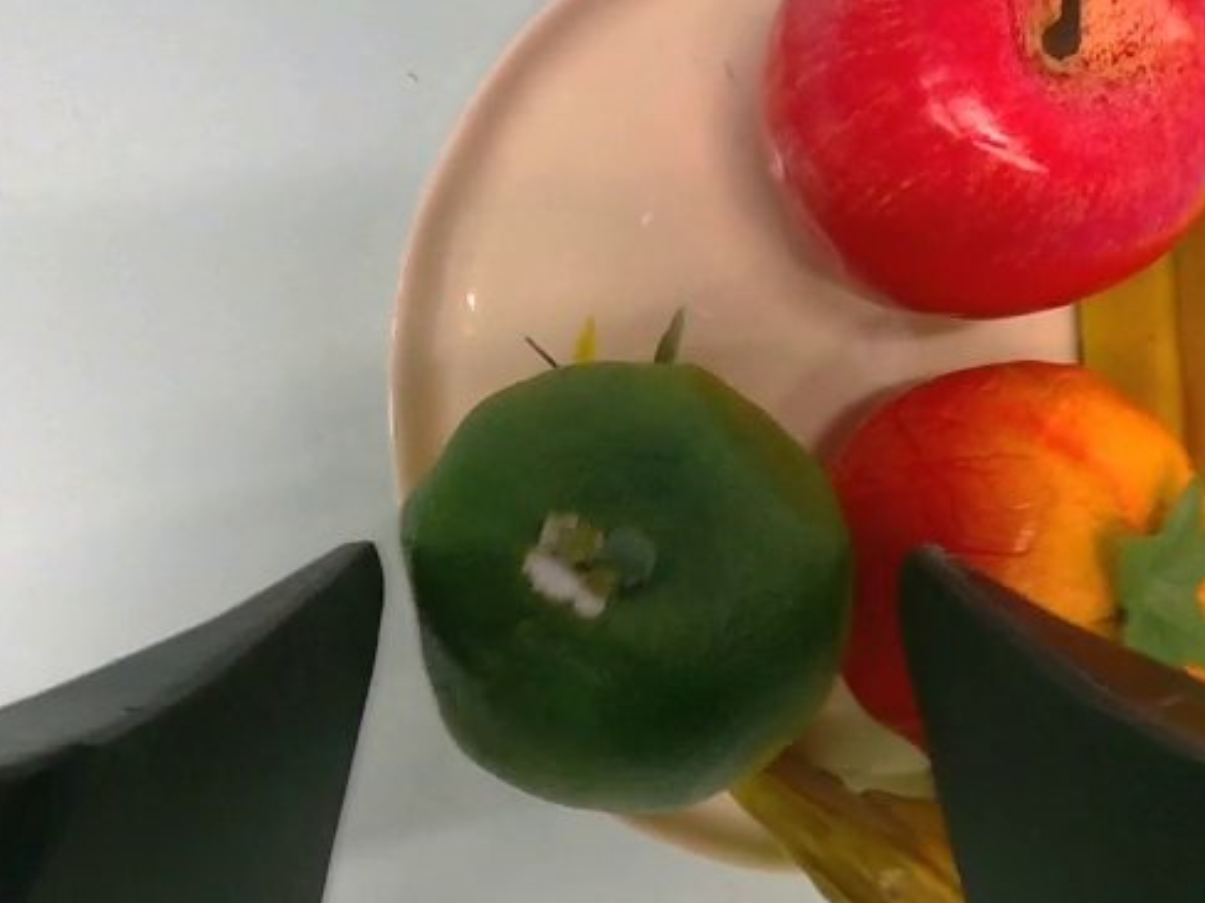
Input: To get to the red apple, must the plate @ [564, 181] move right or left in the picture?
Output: Right.
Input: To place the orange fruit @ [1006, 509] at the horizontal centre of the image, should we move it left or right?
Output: Left.
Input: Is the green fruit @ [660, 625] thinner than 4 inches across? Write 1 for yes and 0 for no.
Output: 1
